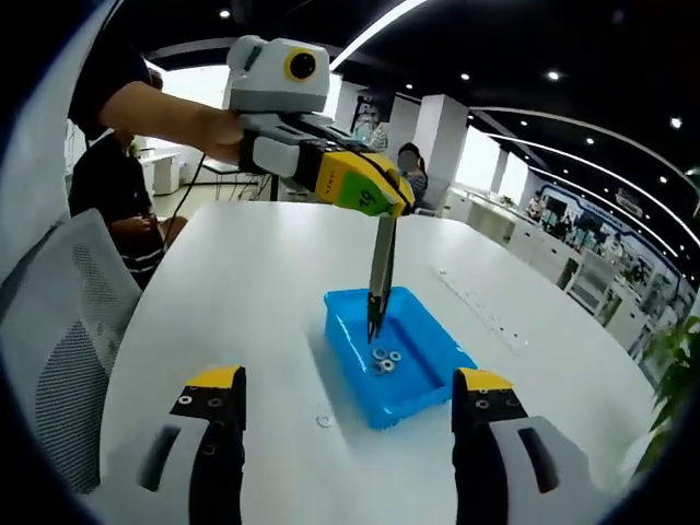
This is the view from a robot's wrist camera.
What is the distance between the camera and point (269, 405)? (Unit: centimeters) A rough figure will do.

18

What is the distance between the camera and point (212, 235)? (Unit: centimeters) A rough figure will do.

46

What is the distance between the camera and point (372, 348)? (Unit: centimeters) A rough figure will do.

28

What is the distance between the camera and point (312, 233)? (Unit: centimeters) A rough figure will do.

57

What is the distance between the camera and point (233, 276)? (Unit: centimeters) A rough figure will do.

35

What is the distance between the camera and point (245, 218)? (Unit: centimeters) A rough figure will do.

58

